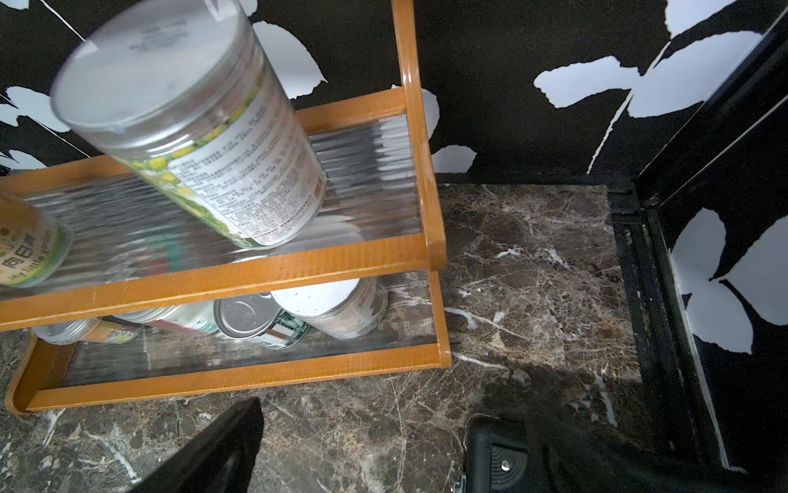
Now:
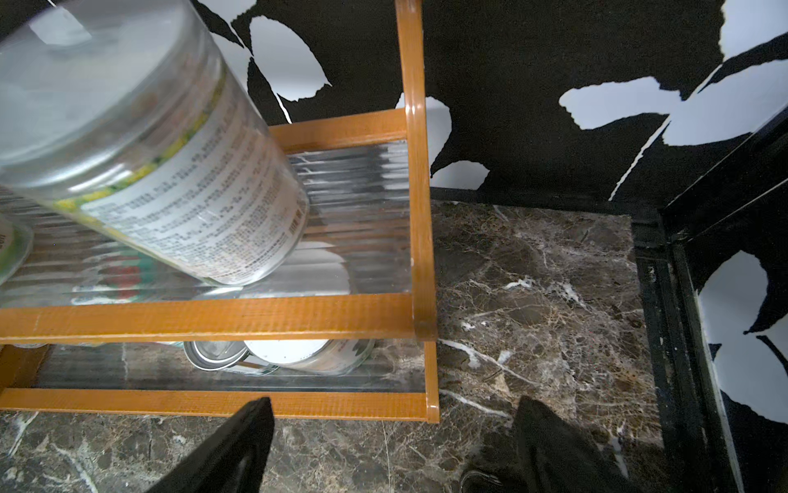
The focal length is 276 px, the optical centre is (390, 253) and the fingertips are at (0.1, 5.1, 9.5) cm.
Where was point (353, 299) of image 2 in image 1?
[374, 243]
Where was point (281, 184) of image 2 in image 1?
[307, 153]
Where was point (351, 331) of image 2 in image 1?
[376, 267]
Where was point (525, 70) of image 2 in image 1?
[501, 57]
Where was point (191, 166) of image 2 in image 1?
[248, 129]
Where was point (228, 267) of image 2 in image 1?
[268, 225]
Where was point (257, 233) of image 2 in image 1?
[292, 193]
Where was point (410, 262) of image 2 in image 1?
[420, 212]
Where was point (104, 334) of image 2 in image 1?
[159, 298]
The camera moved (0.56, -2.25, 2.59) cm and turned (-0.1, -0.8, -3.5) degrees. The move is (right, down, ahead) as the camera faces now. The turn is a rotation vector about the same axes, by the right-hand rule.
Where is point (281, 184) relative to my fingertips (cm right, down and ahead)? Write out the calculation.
Match in image 1: (307, 153)
Lens distortion: small, but non-square pixels can throw off triangulation
Estimated depth ≈ 13.5 cm
Right of the camera ≈ -5.3 cm
Down from the camera ≈ -3.1 cm
From the fingertips = (right, down, depth) - fingertips = (-5.3, -3.1, 13.5) - (0.1, 5.1, 9.5) = (-5.4, -8.2, 4.0) cm
Between the fingers? no
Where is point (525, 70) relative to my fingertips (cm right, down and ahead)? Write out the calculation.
Match in image 1: (501, 57)
Lens distortion: small
With the camera's turn undone = (501, 57) rotated by (0.1, 0.8, 3.5) degrees = (518, 62)
Shift in y = 62 - 70 = -8 px, too small to triangulate
Estimated depth ≈ 23.2 cm
Right of the camera ≈ 11.4 cm
Down from the camera ≈ -14.3 cm
From the fingertips = (right, down, depth) - fingertips = (11.4, -14.3, 23.2) - (0.1, 5.1, 9.5) = (11.3, -19.4, 13.7) cm
Between the fingers? no
